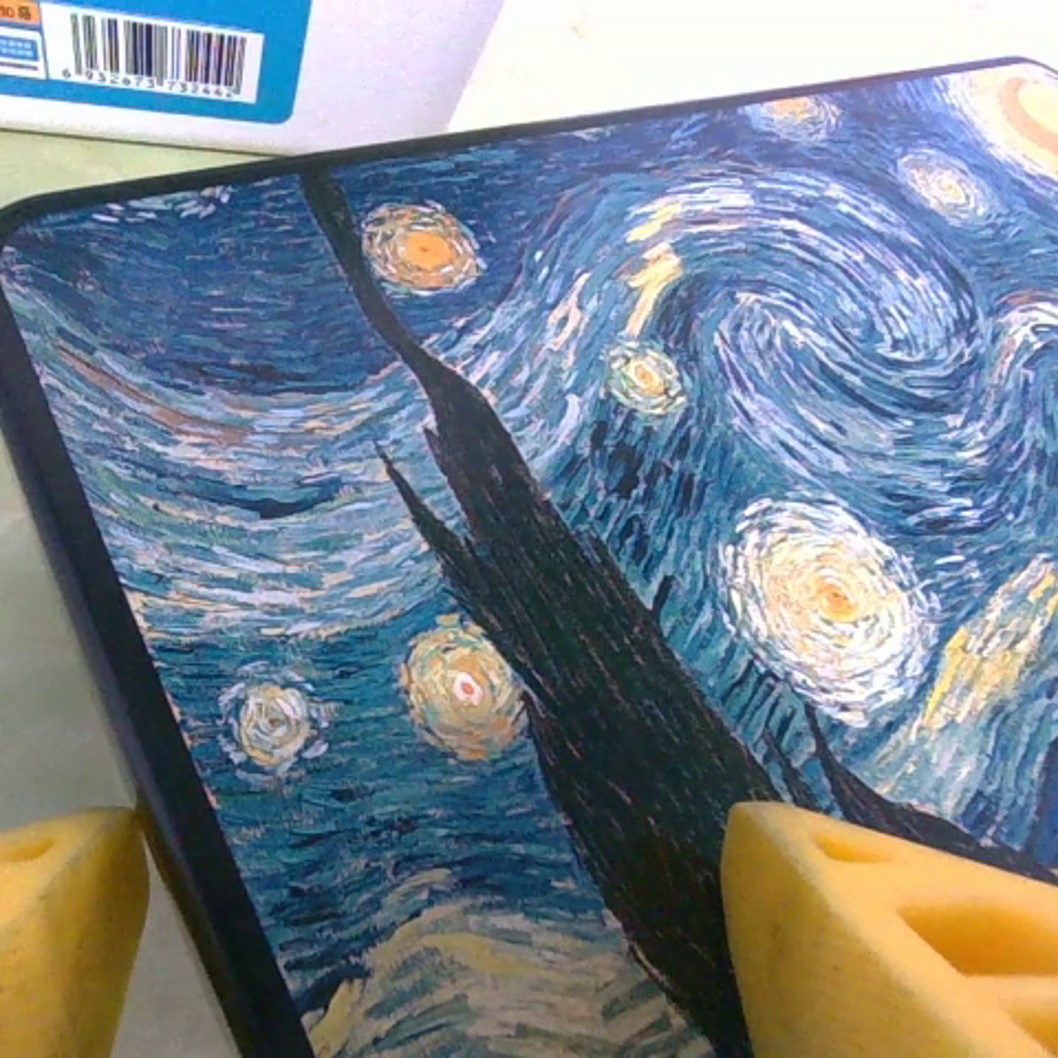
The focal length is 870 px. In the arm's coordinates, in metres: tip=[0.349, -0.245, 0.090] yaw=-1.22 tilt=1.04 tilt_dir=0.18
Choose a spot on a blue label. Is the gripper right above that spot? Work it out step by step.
Blue label: at (45, 45)
Going straight down, the gripper lands at: (428, 799)
Error right in the image ≈ -0.081 m
Error up in the image ≈ 0.167 m
Image right, in the arm's axes = (cos(yaw), sin(yaw)) = (cos(-1.22), sin(-1.22)) = (0.344, -0.939)
Image up, in the arm's axes = (-sin(yaw), cos(yaw)) = (0.939, 0.344)
Move = error right × image right + error up × image up = -0.081 × (0.344, -0.939) + 0.167 × (0.939, 0.344) = (0.129, 0.134) m
Goal = tip + move = (0.349, -0.245) + (0.129, 0.134) = (0.478, -0.111) m
Length of the move = √(0.129² + 0.134²) = 0.186 m
Lined up (within 0.02 m)? 0.186 ≥ 0.02, so no
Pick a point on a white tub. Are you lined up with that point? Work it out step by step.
White tub: at (386, 56)
Going straight down, the gripper lands at: (428, 799)
Error right in the image ≈ -0.004 m
Error up in the image ≈ 0.181 m
Image right, in the arm's axes = (cos(yaw), sin(yaw)) = (cos(-1.22), sin(-1.22)) = (0.344, -0.939)
Image up, in the arm's axes = (-sin(yaw), cos(yaw)) = (0.939, 0.344)
Move = error right × image right + error up × image up = -0.004 × (0.344, -0.939) + 0.181 × (0.939, 0.344) = (0.169, 0.066) m
Goal = tip + move = (0.349, -0.245) + (0.169, 0.066) = (0.518, -0.179) m
Length of the move = √(0.169² + 0.066²) = 0.181 m
Lined up (within 0.02 m)? 0.181 ≥ 0.02, so no
